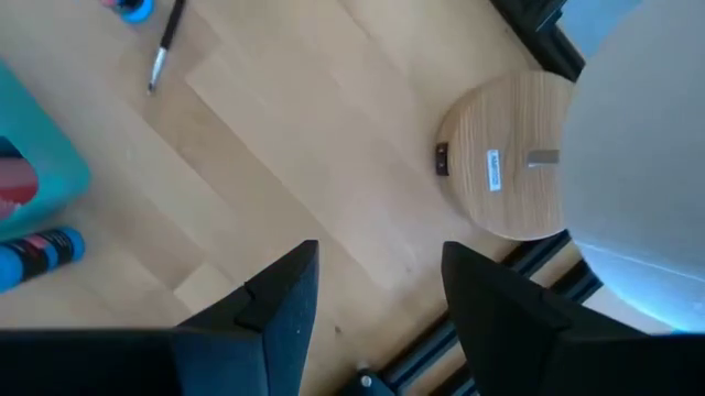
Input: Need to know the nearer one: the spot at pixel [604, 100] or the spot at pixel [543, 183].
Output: the spot at pixel [604, 100]
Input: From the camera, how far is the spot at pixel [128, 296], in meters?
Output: approximately 0.317 m
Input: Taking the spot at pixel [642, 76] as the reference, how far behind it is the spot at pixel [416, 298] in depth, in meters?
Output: approximately 0.220 m
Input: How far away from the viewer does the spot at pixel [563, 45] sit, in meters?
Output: approximately 0.295 m
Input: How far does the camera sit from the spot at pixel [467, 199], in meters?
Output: approximately 0.294 m
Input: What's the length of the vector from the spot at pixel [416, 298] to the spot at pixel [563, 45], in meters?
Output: approximately 0.253 m
